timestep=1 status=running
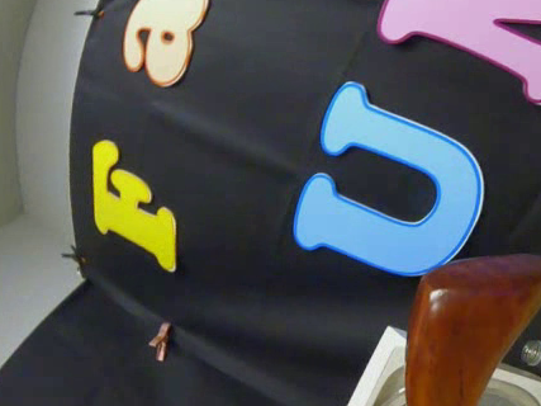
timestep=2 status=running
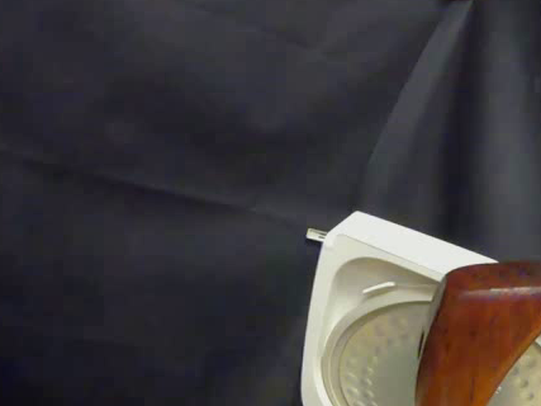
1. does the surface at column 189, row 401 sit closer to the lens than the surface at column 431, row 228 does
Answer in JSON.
{"answer": false}
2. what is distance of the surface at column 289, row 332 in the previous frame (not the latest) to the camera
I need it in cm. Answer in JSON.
{"answer_cm": 82.7}
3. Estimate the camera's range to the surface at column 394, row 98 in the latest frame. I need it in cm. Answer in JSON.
{"answer_cm": 82.0}
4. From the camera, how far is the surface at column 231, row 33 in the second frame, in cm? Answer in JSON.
{"answer_cm": 85.9}
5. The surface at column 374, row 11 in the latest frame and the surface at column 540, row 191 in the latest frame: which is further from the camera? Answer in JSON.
{"answer": "surface at column 374, row 11 in the latest frame"}
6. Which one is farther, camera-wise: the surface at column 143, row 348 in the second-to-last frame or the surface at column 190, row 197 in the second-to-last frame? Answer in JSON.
{"answer": "surface at column 143, row 348 in the second-to-last frame"}
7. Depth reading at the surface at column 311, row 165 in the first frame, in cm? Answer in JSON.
{"answer_cm": 71.8}
